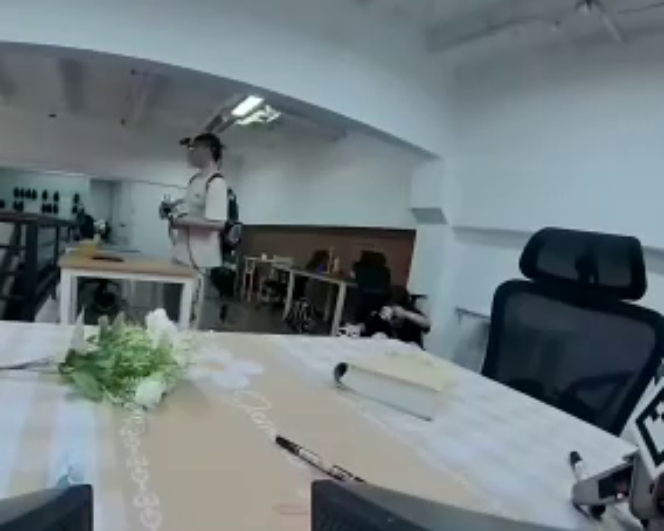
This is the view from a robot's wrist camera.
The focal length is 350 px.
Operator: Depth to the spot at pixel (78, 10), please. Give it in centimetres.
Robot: 184.4 cm
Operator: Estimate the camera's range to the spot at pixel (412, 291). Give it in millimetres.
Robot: 4121 mm
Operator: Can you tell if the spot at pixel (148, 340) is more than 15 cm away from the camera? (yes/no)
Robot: yes
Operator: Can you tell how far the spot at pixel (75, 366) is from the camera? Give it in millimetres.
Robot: 326 mm
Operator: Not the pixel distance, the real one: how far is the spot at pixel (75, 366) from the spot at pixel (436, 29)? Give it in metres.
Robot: 4.519 m
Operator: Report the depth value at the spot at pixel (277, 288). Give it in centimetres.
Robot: 553.3 cm
